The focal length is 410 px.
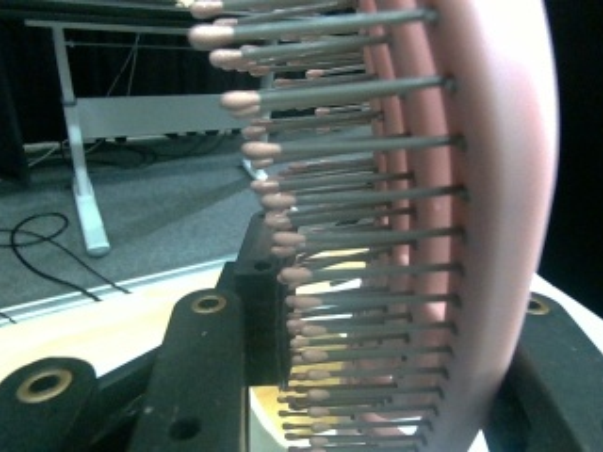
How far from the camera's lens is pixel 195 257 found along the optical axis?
1419mm

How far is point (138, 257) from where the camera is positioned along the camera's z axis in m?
1.377

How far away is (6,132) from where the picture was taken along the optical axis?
131.5 cm

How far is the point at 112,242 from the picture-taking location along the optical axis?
1.419 metres

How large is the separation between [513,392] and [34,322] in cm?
46.0

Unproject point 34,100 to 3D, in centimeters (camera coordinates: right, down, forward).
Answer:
(-102.5, -48.2, 157.7)

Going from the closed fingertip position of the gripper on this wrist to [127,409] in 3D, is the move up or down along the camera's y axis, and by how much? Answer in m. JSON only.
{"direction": "down", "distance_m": 0.021}

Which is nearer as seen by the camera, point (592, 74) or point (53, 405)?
point (53, 405)

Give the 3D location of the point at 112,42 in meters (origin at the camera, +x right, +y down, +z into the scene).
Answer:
(-0.700, -0.680, 1.514)

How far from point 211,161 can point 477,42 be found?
2025 millimetres

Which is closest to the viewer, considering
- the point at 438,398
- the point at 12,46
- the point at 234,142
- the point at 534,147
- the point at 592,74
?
the point at 534,147

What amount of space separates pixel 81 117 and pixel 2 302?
0.678m

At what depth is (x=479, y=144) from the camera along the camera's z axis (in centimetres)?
4.9

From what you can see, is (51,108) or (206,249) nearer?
(206,249)

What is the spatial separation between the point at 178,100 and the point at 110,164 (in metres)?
0.489

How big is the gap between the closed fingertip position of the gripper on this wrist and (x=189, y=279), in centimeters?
41.0

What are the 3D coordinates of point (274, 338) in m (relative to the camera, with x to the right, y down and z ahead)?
(-0.005, 0.022, 0.082)

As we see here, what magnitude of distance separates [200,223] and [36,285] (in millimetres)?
573

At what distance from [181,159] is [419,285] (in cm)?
203.0

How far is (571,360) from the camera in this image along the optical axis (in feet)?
0.195

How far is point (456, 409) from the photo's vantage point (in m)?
0.068

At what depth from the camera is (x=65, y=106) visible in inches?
53.68

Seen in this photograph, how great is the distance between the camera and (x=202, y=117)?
1699 mm

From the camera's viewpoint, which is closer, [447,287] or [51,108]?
[447,287]

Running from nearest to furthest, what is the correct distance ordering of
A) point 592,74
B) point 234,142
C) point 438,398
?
1. point 438,398
2. point 592,74
3. point 234,142

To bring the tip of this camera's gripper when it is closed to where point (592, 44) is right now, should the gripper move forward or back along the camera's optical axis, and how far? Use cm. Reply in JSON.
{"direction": "forward", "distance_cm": 81.8}

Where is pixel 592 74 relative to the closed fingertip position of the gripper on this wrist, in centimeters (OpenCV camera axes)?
(66.9, -36.2, 82.6)
